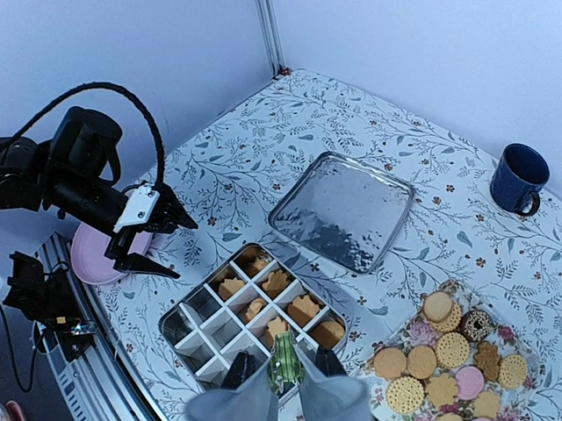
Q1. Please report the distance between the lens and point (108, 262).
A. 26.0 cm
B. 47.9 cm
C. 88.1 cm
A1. B.

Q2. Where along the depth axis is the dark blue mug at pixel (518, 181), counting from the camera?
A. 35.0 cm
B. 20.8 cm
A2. A.

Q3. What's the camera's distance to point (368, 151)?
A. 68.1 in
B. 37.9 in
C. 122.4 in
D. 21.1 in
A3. D.

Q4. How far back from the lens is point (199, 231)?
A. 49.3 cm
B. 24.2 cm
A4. A.

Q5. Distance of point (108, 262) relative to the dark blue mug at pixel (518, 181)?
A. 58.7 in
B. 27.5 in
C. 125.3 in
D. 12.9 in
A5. B.

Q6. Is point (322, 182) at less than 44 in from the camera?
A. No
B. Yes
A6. B.

